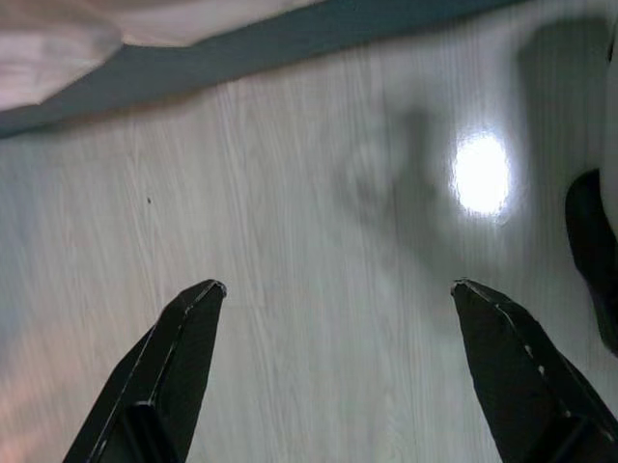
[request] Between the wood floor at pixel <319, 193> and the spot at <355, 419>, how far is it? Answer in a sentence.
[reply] The direct distance between the spot at <355, 419> and the wood floor at pixel <319, 193> works out to 32.2 centimetres.
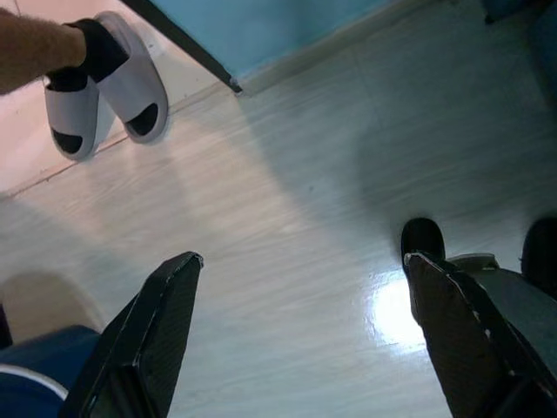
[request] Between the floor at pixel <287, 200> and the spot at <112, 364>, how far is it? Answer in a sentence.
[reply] The direct distance between the spot at <112, 364> and the floor at pixel <287, 200> works out to 54.9 centimetres.
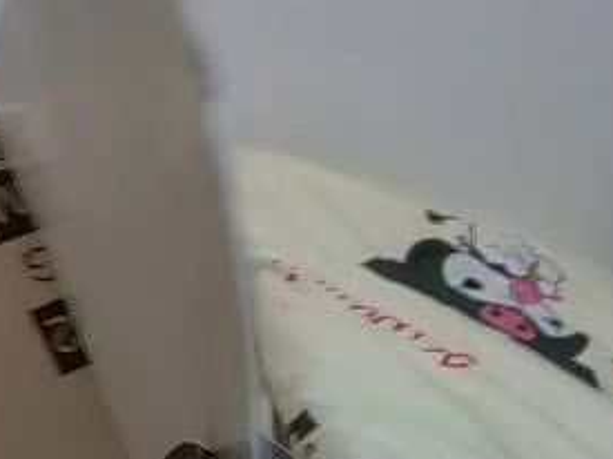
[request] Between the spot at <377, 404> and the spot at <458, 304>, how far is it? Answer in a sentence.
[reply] The direct distance between the spot at <458, 304> and the spot at <377, 404> works out to 27.9 centimetres.
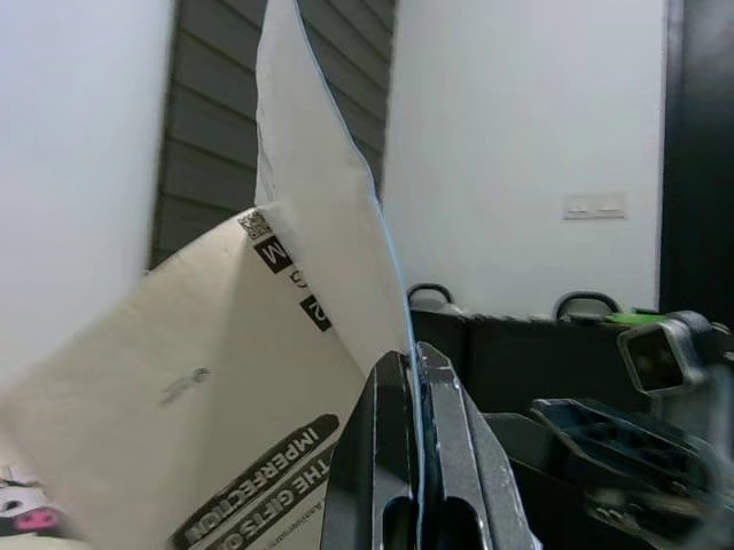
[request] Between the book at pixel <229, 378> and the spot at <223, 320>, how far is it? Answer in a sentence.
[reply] The direct distance between the spot at <223, 320> and the book at pixel <229, 378> works out to 1.7 centimetres.
